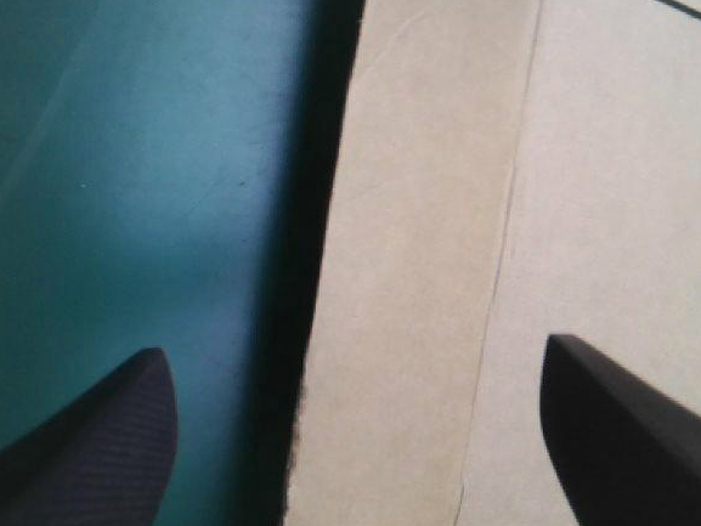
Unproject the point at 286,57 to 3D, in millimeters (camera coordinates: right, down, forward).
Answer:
(-24, -77, 221)

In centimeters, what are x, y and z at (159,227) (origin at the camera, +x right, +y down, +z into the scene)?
(-6.6, -1.2, 20.9)

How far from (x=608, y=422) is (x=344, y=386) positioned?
0.146 metres

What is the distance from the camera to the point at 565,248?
28.4 centimetres

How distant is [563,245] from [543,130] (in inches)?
2.16

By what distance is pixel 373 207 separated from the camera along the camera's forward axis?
23.4 cm

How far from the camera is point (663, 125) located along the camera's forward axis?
30.1 cm

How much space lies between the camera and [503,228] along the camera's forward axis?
10.56 inches

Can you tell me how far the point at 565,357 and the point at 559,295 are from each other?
18.8 cm

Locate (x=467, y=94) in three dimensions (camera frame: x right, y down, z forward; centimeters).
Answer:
(5.0, -7.2, 25.3)

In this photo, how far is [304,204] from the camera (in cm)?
22.9

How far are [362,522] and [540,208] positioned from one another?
15.4 cm

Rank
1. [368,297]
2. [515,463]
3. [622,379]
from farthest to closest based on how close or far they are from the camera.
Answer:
[515,463] → [368,297] → [622,379]

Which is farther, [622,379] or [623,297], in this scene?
[623,297]

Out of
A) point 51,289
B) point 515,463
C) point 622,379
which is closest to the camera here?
point 622,379

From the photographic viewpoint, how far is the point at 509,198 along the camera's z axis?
0.268m

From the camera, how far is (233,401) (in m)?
0.227

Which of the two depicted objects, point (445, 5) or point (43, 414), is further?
point (445, 5)

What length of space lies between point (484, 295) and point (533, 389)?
5.4cm

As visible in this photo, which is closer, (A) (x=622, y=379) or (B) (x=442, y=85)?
(A) (x=622, y=379)

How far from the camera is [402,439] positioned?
0.248 metres

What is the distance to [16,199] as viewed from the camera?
0.627ft

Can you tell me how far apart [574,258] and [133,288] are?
19.7cm
